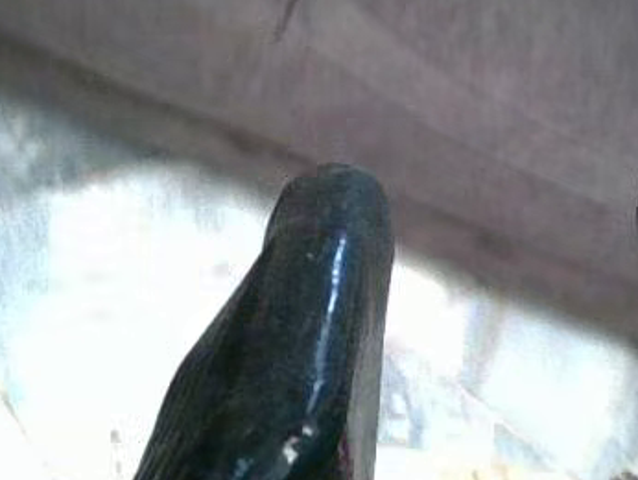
Operator: Give me the depth of pixel x=552, y=468. Answer in a sentence.
Robot: As far as I can tell, pixel x=552, y=468 is 31.9 inches from the camera.
Operator: Which is closest to the camera between pixel x=220, y=194 and pixel x=48, y=6? Answer in a sentence.
Robot: In this photo, of pixel x=220, y=194 and pixel x=48, y=6, the one closer to the camera is pixel x=48, y=6.
Operator: camera distance: pixel x=111, y=283 less than pixel x=472, y=156? Reply YES or NO.
Robot: NO
Operator: Tell me the distance from the viewpoint to pixel x=338, y=329. Tell me briefly.
Robot: The camera is separated from pixel x=338, y=329 by 2.5 inches.
Operator: what is distance between pixel x=552, y=468 and pixel x=338, y=329
Answer in a sentence.
Robot: Measured point to point, pixel x=552, y=468 and pixel x=338, y=329 are 32.5 inches apart.
Operator: How far is pixel x=607, y=26 from where the picture was taken? Tell me briefly.
Robot: Pixel x=607, y=26 appears at a camera distance of 21.3 inches.
